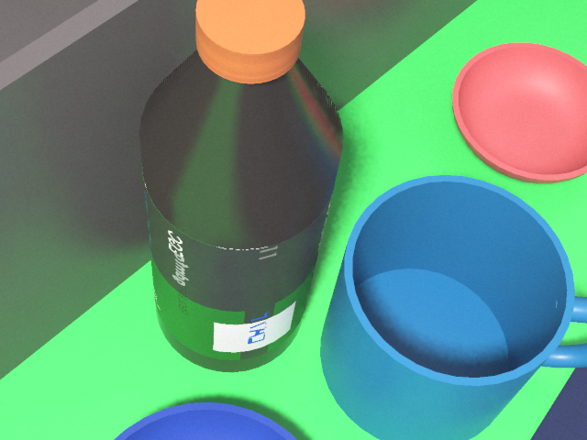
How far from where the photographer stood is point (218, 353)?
0.398 meters

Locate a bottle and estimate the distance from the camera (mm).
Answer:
(238, 185), 293 mm

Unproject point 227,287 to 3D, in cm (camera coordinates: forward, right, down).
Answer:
(34.2, -2.3, 2.4)

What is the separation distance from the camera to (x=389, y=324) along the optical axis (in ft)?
1.412

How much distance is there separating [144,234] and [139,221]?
14 millimetres

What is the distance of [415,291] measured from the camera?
0.439 metres

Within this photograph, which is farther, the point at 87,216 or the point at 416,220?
the point at 416,220

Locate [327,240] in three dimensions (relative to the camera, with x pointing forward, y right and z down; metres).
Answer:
(0.453, 0.016, 0.010)

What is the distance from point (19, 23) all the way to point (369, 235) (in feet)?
0.750

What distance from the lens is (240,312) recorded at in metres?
0.361

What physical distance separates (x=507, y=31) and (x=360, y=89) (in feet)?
0.313

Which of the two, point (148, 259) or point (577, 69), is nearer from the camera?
point (148, 259)

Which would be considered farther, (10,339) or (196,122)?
(10,339)

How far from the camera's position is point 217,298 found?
1.152 ft

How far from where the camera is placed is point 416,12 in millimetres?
478

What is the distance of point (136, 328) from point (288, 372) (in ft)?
0.228

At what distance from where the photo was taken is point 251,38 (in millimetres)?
260

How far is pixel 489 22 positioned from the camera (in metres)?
0.528
